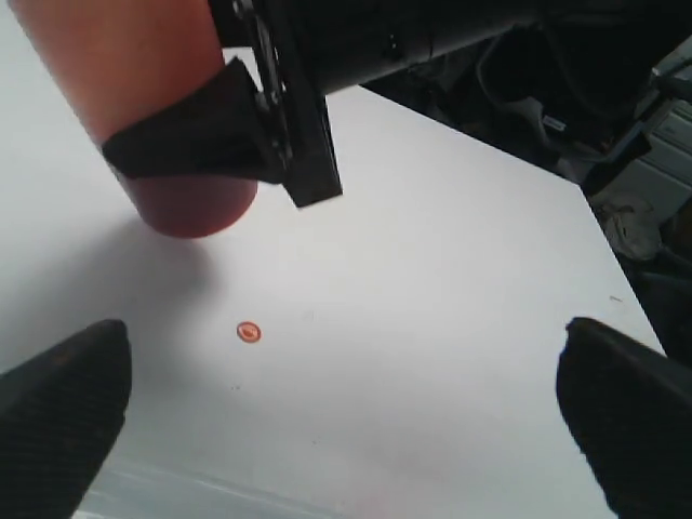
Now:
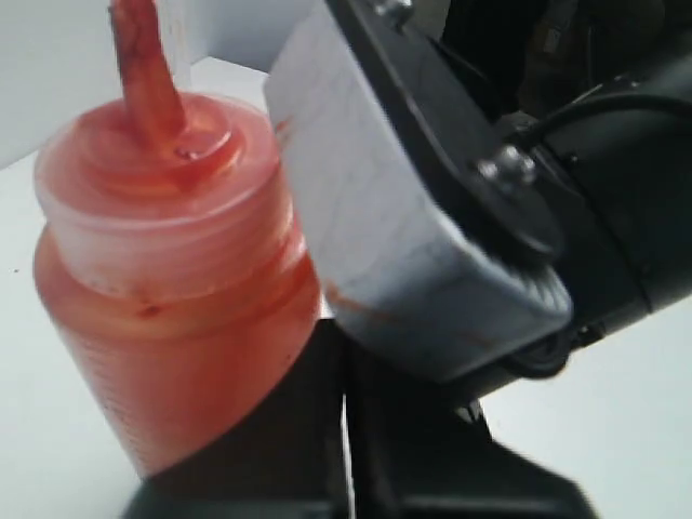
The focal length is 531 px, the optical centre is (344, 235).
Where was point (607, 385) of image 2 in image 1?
[373, 234]
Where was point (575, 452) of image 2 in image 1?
[351, 270]
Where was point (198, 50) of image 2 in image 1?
out of view
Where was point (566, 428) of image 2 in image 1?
[345, 257]
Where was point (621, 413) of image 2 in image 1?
[380, 250]
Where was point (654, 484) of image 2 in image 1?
[399, 289]
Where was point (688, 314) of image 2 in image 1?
[426, 198]
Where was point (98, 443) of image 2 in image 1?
out of view
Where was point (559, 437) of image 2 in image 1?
[341, 261]
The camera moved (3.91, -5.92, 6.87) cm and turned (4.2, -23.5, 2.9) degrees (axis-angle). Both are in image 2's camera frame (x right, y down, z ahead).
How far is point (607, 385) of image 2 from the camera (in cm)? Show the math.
In image 1: (373, 234)
Lens distortion: small
Without the rotation = (373, 234) rotated by (-4.2, 23.5, -2.9) degrees = (612, 268)
Disparity in y = 268 - 385 = -117 px
Pixels from centre = 268 - 235 = 33 px
Depth = (focal length × move down - pixels from centre × move ahead) / disparity = (531 × (-5.92) - 33 × 6.87) / (-117) = (-3143.52 - 226.71) / (-117) = -3370.23 / (-117) = 28.8 cm
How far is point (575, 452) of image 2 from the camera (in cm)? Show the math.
In image 1: (351, 270)
Lens distortion: small
Without the rotation = (351, 270) rotated by (-4.2, 23.5, -2.9) degrees = (587, 309)
Disparity in y = 309 - 452 = -143 px
Pixels from centre = 309 - 235 = 74 px
Depth = (focal length × move down - pixels from centre × move ahead) / disparity = (531 × (-5.92) - 74 × 6.87) / (-143) = (-3143.52 - 508.38) / (-143) = -3651.9 / (-143) = 25.5 cm
